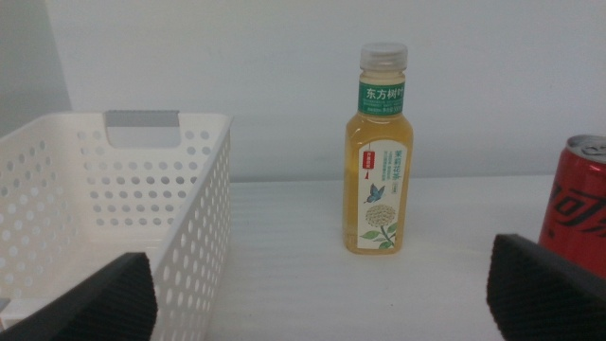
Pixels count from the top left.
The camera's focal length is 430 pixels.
Input: What distance along the pointing axis separates the jaws from the bottle in centimeters? Leave out the unit.
Output: 25.7
Input: Is the separation between the red soda can and the tool tip below 58cm?
Output: yes
Input: The bottle is on the left or the right of the end effector?
Output: right
